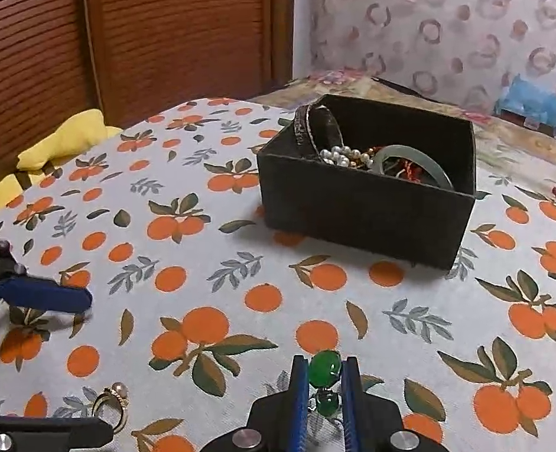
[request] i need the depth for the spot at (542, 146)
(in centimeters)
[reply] 102 cm
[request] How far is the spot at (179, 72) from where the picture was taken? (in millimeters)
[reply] 1037 mm
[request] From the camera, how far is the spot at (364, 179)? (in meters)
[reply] 0.19 m
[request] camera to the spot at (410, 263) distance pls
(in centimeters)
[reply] 21 cm
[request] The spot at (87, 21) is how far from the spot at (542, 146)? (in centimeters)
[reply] 145 cm
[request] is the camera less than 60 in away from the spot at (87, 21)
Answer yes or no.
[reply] yes
